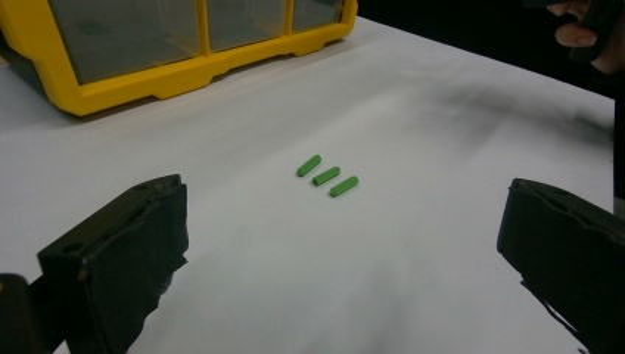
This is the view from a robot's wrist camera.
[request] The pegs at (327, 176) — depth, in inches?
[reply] The depth is 9.2 in.
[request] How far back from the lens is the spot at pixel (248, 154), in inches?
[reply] Maybe 9.7 in.
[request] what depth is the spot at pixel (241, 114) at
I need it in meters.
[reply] About 0.291 m.
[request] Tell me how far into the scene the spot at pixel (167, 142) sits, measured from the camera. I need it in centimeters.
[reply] It's about 24.6 cm away.
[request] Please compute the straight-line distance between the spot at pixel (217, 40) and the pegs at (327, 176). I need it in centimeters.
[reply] My estimate is 19.4 cm.
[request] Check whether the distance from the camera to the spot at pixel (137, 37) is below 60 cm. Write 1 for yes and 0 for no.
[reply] 1
